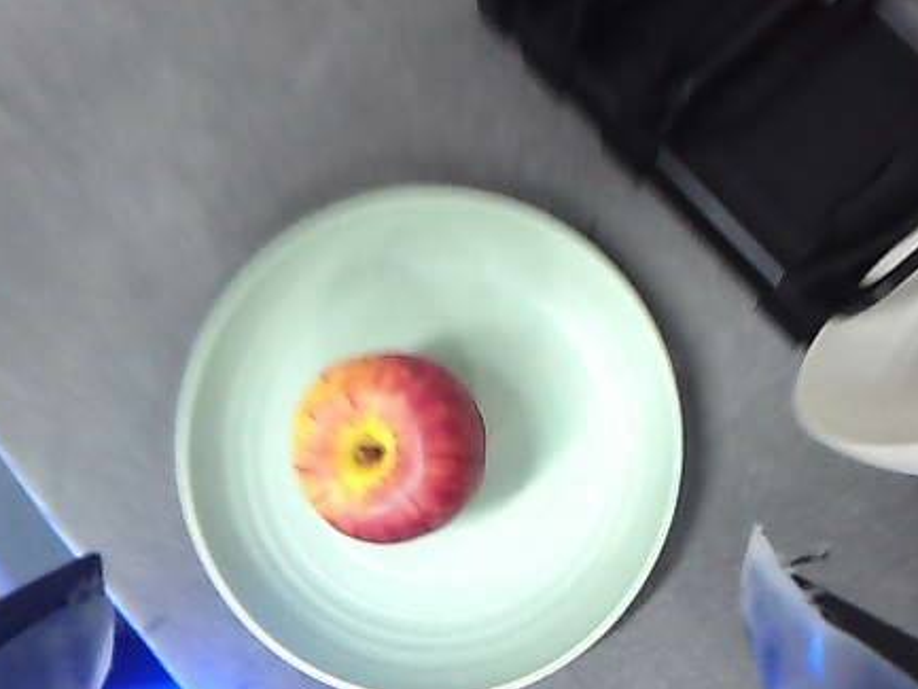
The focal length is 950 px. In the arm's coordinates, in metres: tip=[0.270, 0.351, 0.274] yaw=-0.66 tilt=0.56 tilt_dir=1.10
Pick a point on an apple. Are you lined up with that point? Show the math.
Apple: at (386, 450)
Spot straight below the gripper: (501, 575)
Gap right in the image ≈ -0.037 m
Gap up in the image ≈ 0.042 m
Image right, in the arm's axes = (cos(yaw), sin(yaw)) = (cos(-0.66), sin(-0.66)) = (0.790, -0.613)
Image up, in the arm's axes = (-sin(yaw), cos(yaw)) = (0.613, 0.790)
Move = gap right × image right + gap up × image up = -0.037 × (0.790, -0.613) + 0.042 × (0.613, 0.790) = (-0.003, 0.056) m
Goal = tip + move = (0.270, 0.351) + (-0.003, 0.056) = (0.267, 0.407) m
Distance to move = √((-0.003)² + 0.056²) = 0.056 m
Lined up (within 0.02 m)? 0.056 ≥ 0.02, so no
